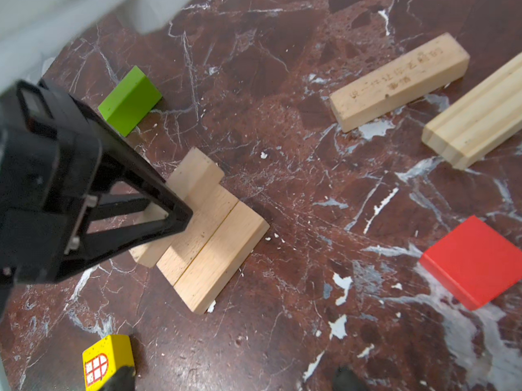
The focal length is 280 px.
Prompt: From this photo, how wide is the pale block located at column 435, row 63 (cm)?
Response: 3 centimetres.

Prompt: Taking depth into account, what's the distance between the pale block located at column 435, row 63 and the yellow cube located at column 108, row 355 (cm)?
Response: 28 centimetres.

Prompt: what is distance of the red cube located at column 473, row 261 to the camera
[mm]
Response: 129 millimetres.

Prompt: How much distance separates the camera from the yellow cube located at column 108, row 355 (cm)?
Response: 19 centimetres.

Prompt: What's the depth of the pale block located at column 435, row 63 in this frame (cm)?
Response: 17 centimetres.

